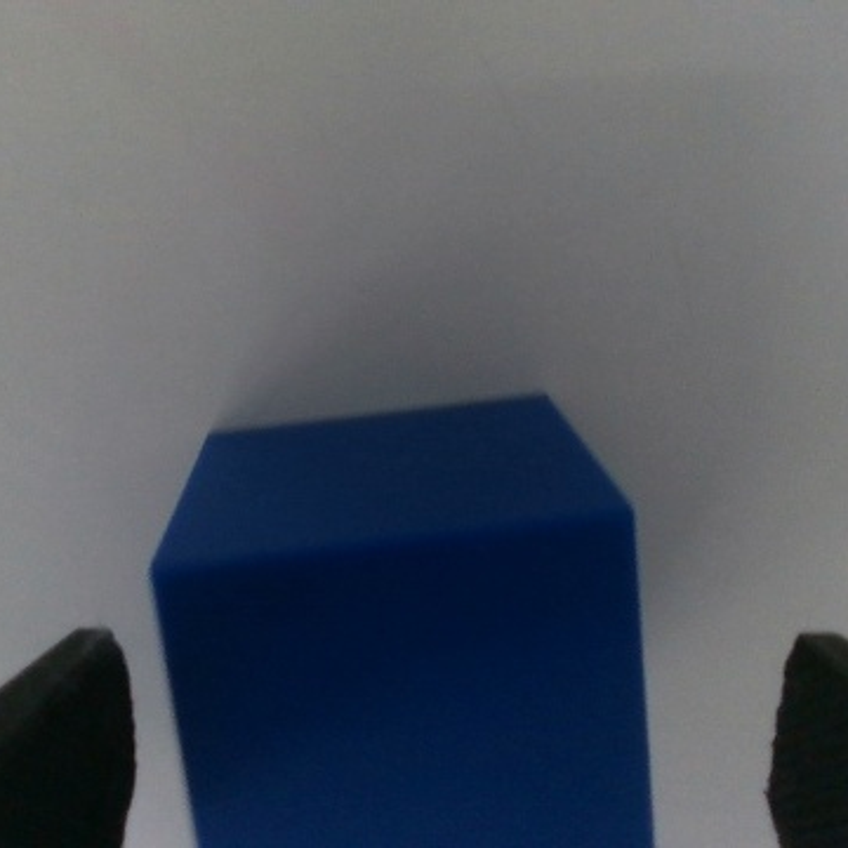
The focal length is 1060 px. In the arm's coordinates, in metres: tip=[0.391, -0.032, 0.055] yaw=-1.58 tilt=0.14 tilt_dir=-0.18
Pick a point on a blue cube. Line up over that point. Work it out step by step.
Blue cube: at (401, 625)
Spot straight below the gripper: (458, 691)
Error right in the image ≈ -0.006 m
Error up in the image ≈ 0.008 m
Image right, in the arm's axes = (cos(yaw), sin(yaw)) = (cos(-1.58), sin(-1.58)) = (-0.009, -1.000)
Image up, in the arm's axes = (-sin(yaw), cos(yaw)) = (1.000, -0.009)
Move = error right × image right + error up × image up = -0.006 × (-0.009, -1.000) + 0.008 × (1.000, -0.009) = (0.008, 0.006) m
New position = tip + move = (0.391, -0.032) + (0.008, 0.006) = (0.399, -0.026) m
Length of the move = √(0.008² + 0.006²) = 0.010 m
Lined up already (within 0.02 m)? 0.010 < 0.02, so yes
